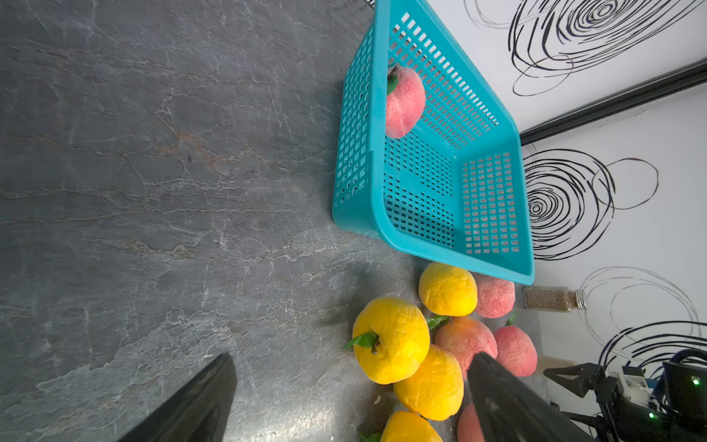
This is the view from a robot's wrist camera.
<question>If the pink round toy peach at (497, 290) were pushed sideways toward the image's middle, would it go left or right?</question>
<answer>Left.</answer>
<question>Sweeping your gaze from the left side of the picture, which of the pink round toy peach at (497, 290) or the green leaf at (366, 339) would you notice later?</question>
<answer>The pink round toy peach.</answer>
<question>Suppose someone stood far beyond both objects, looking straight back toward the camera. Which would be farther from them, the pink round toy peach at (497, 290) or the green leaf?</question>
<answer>The green leaf.</answer>
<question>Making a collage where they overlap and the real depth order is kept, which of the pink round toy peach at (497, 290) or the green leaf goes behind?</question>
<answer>The pink round toy peach.</answer>
